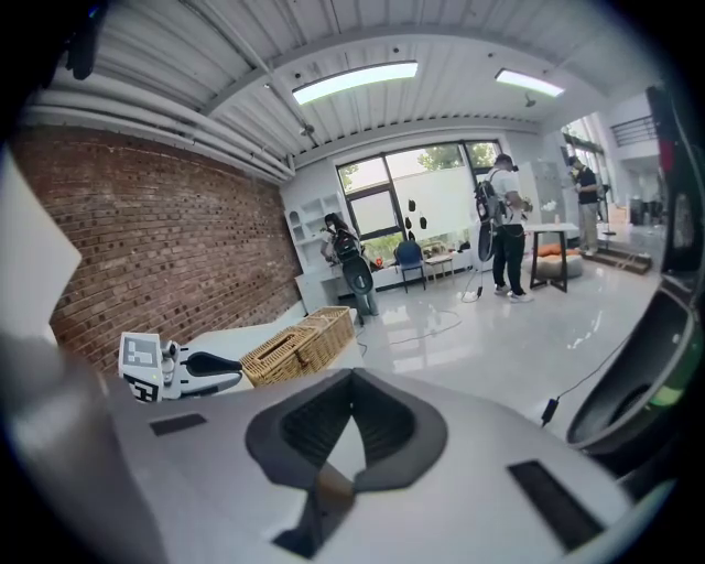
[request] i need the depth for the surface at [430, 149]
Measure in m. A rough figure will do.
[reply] Roughly 2.6 m
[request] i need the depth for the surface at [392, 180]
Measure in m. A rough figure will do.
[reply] Roughly 2.8 m
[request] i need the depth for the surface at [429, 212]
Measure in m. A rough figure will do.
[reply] Roughly 2.9 m
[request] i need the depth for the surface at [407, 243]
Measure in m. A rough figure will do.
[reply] Roughly 2.7 m
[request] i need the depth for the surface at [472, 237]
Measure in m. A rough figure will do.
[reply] Roughly 2.7 m
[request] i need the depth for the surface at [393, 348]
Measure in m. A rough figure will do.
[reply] Roughly 1.5 m
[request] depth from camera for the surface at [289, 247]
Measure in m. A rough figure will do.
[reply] Roughly 2.8 m
